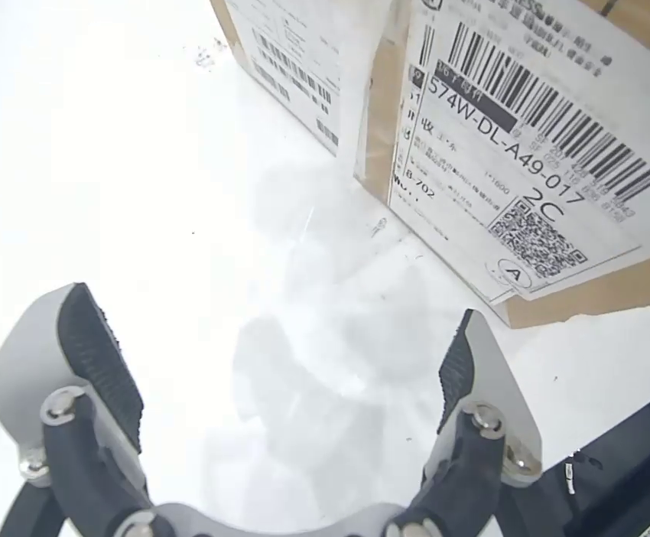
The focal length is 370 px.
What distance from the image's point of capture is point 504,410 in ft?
0.31

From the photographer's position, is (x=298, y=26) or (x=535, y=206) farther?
(x=298, y=26)

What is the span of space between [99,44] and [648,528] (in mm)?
823

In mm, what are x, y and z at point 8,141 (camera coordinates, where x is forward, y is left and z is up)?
(244, 234, 96)

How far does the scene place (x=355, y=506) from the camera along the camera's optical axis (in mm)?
183

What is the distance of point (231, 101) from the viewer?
239 millimetres

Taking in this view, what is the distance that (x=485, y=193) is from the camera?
132mm

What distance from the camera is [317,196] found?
0.722 feet

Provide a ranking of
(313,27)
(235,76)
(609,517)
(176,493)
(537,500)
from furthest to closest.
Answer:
(609,517) → (235,76) → (176,493) → (313,27) → (537,500)

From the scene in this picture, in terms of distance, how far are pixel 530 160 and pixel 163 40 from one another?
26.1cm

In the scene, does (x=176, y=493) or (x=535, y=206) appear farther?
(x=176, y=493)

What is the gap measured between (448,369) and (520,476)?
1.59 inches

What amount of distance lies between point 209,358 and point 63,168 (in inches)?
6.73

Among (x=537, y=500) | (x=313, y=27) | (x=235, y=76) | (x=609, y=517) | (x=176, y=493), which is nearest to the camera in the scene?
(x=537, y=500)

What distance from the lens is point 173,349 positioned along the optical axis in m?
0.21

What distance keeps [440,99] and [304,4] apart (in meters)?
0.07

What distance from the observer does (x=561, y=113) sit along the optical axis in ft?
0.29

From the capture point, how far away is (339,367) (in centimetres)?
19.9

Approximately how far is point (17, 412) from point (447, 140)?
145mm

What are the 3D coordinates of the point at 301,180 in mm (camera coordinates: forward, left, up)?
(223, 14, 52)

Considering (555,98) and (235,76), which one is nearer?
(555,98)

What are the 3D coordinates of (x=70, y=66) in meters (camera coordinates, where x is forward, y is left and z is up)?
(0.254, 0.188, 0.152)

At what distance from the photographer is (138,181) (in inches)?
9.07
